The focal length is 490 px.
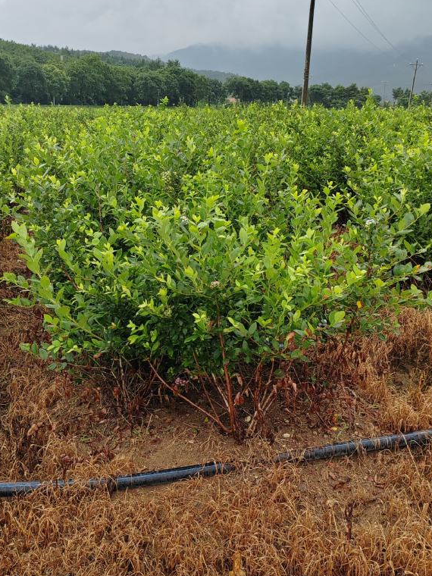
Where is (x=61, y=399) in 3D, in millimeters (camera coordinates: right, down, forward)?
(-930, 672, 2915)

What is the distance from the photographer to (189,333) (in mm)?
2407

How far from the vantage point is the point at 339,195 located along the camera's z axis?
2.98 metres

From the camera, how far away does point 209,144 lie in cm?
540

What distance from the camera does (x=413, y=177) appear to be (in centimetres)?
422

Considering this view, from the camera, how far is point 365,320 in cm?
256

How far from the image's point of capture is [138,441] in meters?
2.52

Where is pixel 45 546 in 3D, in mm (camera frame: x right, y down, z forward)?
(-686, 1034, 1942)

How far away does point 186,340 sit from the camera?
7.47 ft

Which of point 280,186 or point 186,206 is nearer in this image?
point 186,206

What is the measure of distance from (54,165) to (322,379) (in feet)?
8.96

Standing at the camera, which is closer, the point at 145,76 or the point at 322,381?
the point at 322,381

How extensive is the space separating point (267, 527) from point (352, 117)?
21.7 feet

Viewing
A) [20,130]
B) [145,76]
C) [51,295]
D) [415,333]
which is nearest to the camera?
[51,295]

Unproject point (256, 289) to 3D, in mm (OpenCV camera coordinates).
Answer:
(195, 4, 2374)

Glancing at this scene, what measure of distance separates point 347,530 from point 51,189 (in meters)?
2.68

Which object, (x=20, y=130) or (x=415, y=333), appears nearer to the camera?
(x=415, y=333)

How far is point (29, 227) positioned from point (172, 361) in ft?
4.00

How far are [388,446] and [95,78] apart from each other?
6906cm

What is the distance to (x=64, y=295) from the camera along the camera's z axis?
300 cm

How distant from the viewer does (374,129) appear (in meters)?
6.53

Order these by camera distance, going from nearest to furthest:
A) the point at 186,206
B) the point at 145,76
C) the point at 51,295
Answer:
the point at 51,295 < the point at 186,206 < the point at 145,76

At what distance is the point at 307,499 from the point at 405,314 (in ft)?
6.35
